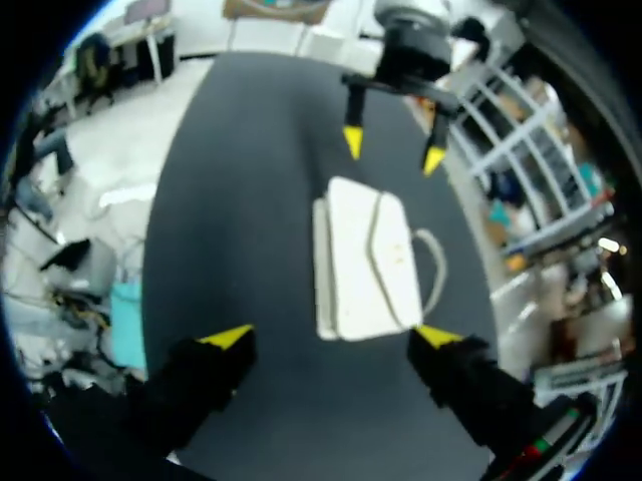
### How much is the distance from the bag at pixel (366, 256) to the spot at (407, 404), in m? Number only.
0.250

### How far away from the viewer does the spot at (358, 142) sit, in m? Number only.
0.228

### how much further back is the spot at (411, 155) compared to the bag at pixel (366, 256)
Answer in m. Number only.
0.236

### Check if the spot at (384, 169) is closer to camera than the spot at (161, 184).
No.

